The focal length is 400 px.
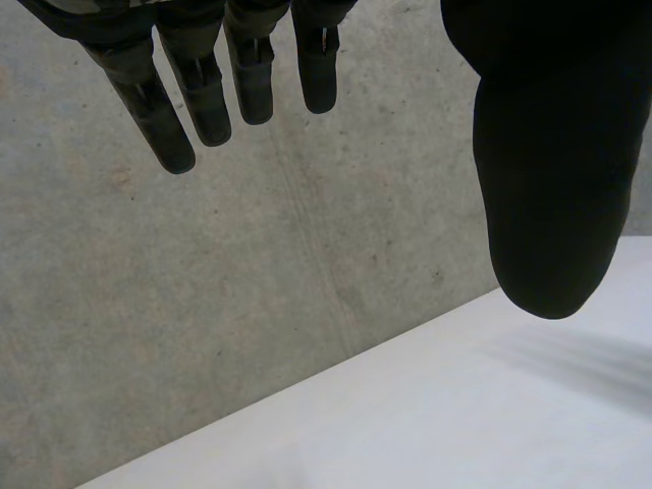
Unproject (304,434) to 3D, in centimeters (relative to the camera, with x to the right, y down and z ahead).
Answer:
(-3.0, 24.1, 51.4)

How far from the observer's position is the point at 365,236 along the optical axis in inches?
28.38

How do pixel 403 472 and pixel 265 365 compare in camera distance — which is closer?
pixel 403 472

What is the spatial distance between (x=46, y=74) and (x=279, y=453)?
0.608 meters

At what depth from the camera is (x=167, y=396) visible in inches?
24.48

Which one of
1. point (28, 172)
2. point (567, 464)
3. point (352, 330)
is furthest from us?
point (352, 330)

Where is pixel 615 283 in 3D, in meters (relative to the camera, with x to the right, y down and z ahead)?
(0.467, 0.058, 0.640)

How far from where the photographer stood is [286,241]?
0.676 metres

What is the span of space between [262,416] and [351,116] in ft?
1.706

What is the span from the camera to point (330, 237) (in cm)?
70.1

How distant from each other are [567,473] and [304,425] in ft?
1.038

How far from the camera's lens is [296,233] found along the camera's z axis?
2.237 ft

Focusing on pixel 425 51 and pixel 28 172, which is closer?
pixel 28 172

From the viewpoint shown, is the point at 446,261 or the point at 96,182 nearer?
the point at 96,182

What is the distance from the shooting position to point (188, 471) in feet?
1.709

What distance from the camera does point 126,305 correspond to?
1.974ft

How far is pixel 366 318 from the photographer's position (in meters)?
0.725

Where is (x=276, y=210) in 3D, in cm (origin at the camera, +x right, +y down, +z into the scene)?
(-8.4, -6.3, 67.0)

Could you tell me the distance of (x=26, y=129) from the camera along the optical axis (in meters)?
0.557

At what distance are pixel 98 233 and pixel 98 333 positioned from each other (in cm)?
14.9

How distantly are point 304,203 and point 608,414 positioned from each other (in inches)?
19.45

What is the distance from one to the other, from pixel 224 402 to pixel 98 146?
0.442 meters

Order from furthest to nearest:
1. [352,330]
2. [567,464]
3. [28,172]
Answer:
[352,330] > [28,172] > [567,464]
